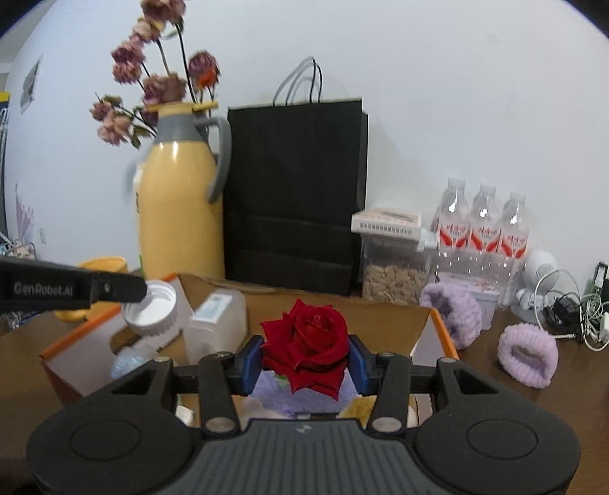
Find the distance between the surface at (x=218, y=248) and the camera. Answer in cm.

~42.7cm.

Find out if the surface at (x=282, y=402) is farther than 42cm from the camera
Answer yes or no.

No.

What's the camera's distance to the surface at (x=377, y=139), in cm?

~47.2cm.

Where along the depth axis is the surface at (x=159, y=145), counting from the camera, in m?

~0.347m.

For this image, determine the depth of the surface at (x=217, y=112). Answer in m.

~0.545m.

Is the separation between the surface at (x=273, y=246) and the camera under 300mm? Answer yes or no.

No.

